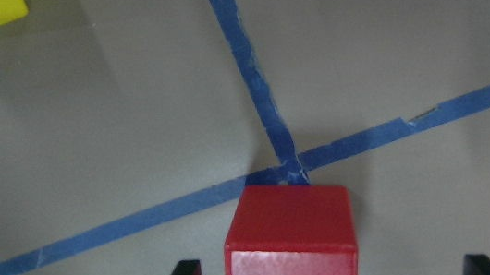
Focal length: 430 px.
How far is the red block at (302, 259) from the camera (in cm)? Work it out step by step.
Real size ≈ 4.9 cm
Opposite edges: (225, 259), (356, 259)
Apparent size = 356 − 225 = 131 px
Depth = focal length × real size / apparent size = 430 × 4.9 / 131 = 16.1 cm
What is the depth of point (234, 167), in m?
0.20
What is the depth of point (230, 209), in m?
0.21
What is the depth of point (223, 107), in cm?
19.3
